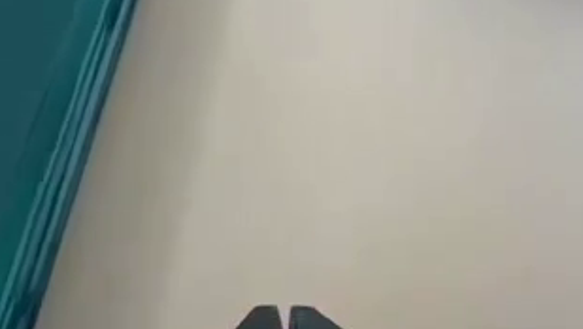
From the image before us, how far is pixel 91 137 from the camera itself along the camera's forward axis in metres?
0.189

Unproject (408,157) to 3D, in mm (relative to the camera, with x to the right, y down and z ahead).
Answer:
(42, -2, 230)

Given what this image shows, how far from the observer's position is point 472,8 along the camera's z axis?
278mm

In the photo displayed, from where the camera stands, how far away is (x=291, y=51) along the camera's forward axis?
235 mm

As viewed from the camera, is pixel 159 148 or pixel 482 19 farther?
pixel 482 19

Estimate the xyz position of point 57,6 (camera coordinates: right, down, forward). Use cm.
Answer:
(-8.1, -5.4, 20.9)

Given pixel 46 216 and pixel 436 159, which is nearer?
pixel 46 216

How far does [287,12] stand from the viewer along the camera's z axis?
9.58 inches

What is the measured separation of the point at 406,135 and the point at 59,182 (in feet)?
0.415

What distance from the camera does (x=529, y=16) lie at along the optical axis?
11.35 inches

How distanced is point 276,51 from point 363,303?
98 millimetres

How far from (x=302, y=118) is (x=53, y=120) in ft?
0.281

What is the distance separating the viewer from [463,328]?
20.8cm

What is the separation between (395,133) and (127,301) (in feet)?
0.383

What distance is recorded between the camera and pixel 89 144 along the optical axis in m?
0.189

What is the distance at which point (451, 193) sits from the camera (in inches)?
9.04

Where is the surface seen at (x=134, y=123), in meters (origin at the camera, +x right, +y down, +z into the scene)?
(-0.052, -0.013, 0.200)

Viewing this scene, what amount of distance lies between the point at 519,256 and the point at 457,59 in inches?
3.30

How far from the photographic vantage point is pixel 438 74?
254 millimetres

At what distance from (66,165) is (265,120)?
71mm
